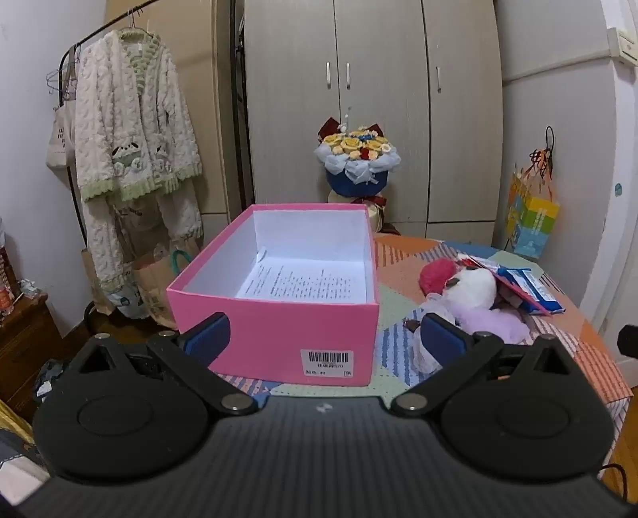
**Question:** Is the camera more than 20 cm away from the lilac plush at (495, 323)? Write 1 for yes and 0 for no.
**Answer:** 1

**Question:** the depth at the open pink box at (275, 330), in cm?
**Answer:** about 25.7 cm

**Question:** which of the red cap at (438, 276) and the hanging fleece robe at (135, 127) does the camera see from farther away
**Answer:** the hanging fleece robe

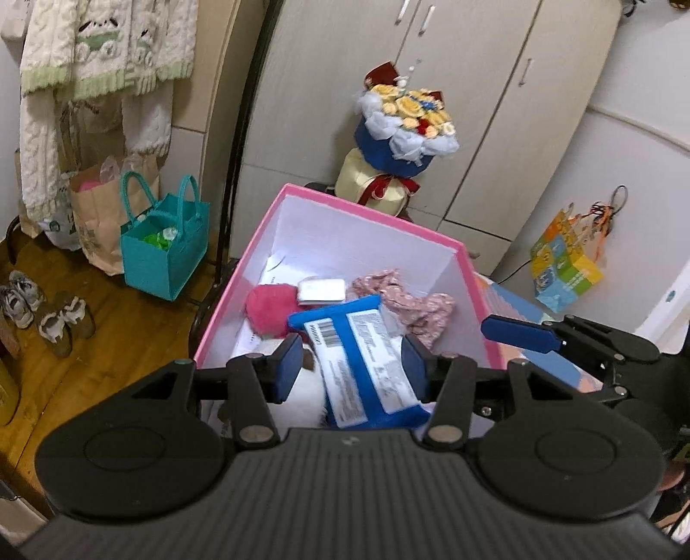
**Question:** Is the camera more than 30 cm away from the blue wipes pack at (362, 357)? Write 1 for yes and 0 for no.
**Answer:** 0

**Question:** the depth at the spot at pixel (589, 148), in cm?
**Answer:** about 84.4 cm

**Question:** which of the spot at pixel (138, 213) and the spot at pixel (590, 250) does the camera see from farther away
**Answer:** the spot at pixel (138, 213)

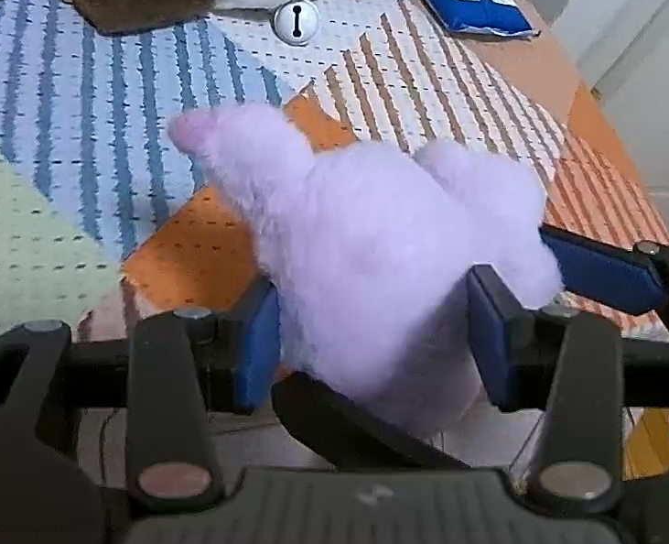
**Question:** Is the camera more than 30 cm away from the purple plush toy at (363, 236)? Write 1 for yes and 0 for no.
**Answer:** 0

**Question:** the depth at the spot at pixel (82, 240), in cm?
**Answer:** about 20.4 cm

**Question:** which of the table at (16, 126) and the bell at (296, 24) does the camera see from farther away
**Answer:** the bell

